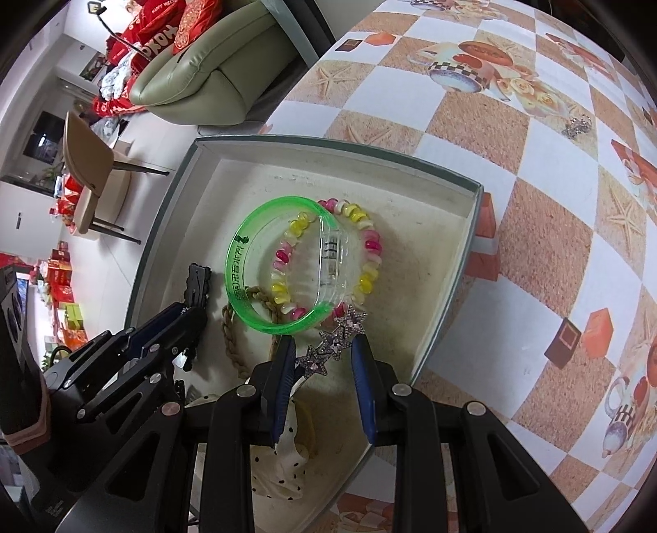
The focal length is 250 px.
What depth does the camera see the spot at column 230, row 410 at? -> 2.6 inches
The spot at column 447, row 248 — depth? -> 4.8 inches
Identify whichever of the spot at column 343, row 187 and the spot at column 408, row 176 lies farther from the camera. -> the spot at column 343, row 187
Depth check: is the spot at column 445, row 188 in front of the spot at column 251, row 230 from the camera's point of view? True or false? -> true
